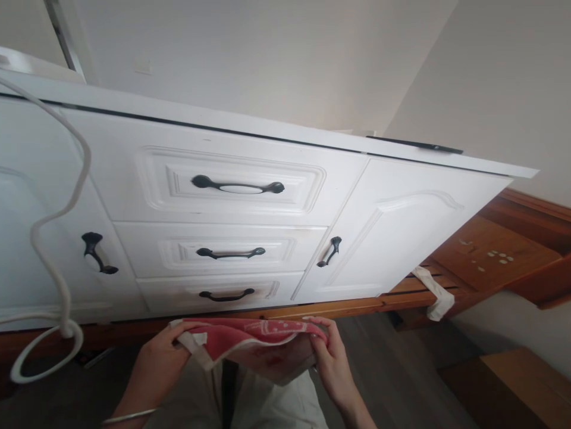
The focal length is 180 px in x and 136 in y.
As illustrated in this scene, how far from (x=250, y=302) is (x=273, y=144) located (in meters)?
0.620

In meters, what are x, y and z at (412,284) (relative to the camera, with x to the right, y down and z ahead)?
(0.640, 0.467, 0.949)

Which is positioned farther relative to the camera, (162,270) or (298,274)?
(298,274)

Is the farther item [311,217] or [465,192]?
[465,192]

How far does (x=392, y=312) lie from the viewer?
4.108 ft

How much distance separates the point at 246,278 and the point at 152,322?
1.251 ft

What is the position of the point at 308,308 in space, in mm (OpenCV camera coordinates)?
(91, 485, 733)

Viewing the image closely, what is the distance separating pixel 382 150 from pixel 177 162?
30.8 cm

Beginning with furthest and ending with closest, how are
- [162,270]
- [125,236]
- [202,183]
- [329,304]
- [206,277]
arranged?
[329,304]
[206,277]
[162,270]
[125,236]
[202,183]

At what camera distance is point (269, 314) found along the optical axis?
0.661m

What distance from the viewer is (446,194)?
1.359ft

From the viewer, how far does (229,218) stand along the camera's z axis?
0.339 m

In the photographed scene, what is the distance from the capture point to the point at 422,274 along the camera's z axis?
1021mm

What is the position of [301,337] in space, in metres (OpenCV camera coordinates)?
(0.030, 0.309, 0.356)

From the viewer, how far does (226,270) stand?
456mm

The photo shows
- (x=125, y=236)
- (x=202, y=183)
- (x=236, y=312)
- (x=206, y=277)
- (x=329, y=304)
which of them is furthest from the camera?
(x=329, y=304)

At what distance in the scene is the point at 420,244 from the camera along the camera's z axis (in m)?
0.543

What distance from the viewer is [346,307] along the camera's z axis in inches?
29.51

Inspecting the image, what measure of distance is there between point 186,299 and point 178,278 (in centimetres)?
12.7

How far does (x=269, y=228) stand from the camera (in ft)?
1.251

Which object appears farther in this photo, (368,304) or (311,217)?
(368,304)

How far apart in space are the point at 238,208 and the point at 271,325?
0.298 meters

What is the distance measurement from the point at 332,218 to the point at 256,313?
56.7cm
